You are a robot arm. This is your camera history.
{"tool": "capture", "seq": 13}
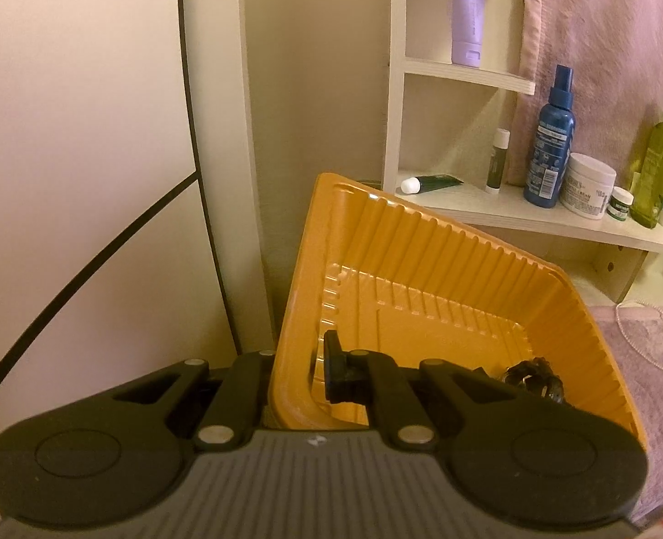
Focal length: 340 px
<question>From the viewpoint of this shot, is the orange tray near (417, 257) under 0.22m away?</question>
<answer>No.</answer>
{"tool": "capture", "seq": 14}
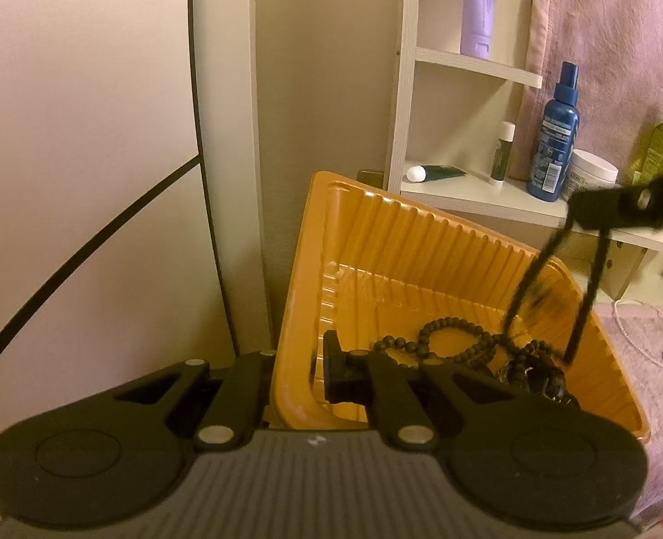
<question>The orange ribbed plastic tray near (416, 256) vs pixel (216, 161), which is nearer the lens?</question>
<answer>The orange ribbed plastic tray near (416, 256).</answer>
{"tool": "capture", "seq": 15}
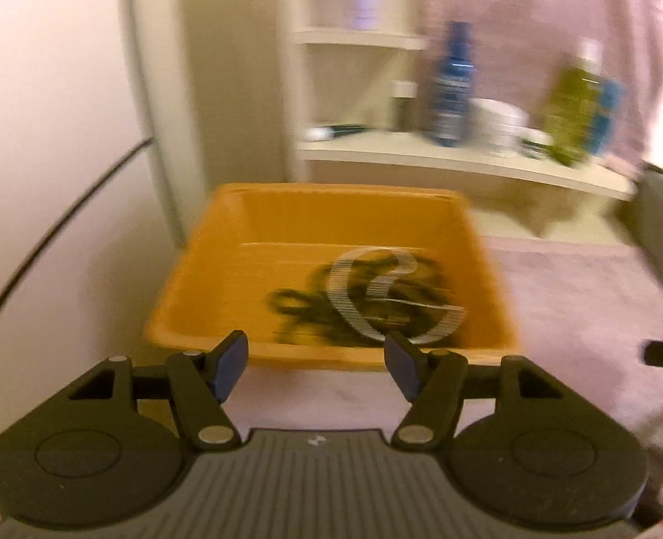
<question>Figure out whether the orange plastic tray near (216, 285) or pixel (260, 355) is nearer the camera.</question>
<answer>Pixel (260, 355).</answer>
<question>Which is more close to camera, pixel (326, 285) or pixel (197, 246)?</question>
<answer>Pixel (197, 246).</answer>
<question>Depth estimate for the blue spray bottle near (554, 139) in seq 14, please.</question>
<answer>0.284m.</answer>
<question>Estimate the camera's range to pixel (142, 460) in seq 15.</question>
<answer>0.047m.</answer>
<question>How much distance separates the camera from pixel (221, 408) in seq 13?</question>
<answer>0.068m.</answer>
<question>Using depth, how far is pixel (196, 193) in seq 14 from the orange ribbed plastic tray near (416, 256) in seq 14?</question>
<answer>0.266m.</answer>
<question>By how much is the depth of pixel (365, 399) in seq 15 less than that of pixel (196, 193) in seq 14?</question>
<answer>0.121m.</answer>
